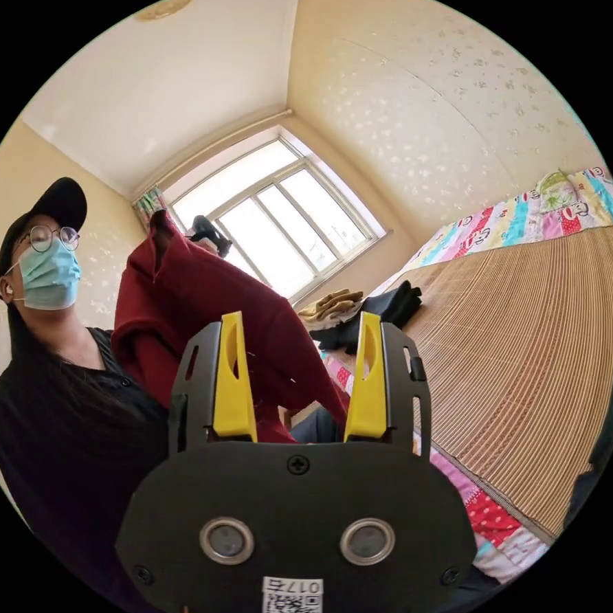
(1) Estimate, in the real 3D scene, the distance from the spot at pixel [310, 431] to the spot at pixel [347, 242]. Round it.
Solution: 2.1 meters
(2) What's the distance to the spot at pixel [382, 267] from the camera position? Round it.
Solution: 2.1 meters
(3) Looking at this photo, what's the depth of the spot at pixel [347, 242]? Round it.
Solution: 2.2 meters
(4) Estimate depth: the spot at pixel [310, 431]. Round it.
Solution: 0.7 meters
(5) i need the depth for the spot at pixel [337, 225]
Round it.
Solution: 2.2 meters
